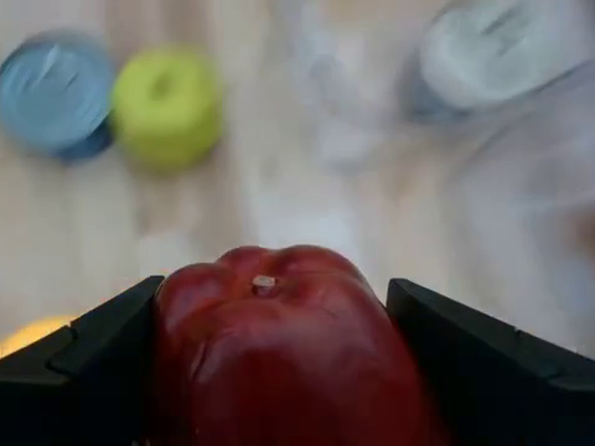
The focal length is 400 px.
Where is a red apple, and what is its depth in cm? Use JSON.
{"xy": [286, 371], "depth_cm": 6.6}
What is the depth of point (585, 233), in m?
0.291
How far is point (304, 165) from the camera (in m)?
0.302
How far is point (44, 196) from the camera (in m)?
0.297
